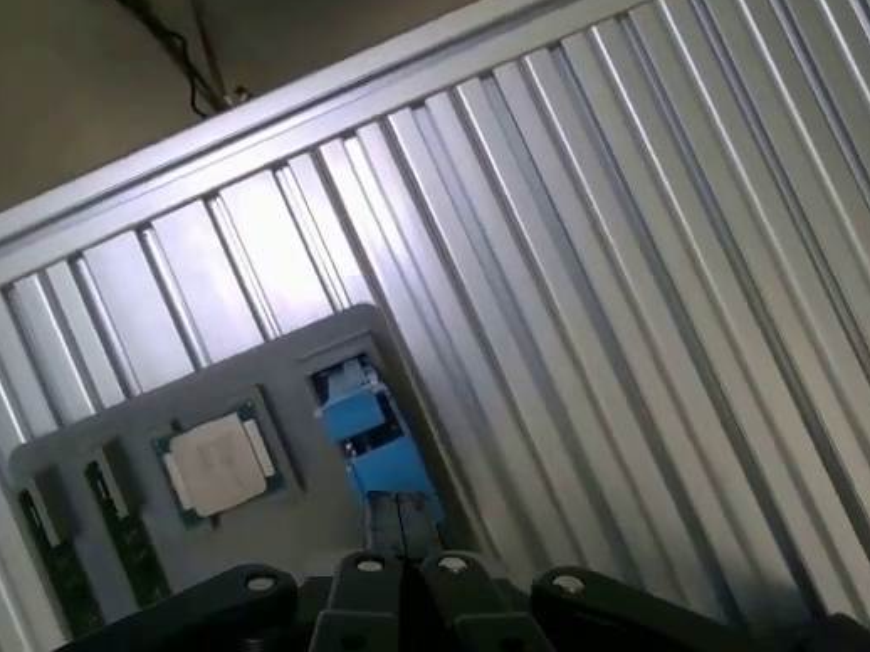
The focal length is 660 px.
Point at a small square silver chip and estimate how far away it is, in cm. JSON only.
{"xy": [220, 461], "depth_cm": 31.9}
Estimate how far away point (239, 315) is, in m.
0.345
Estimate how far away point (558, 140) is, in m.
0.350
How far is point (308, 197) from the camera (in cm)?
34.9
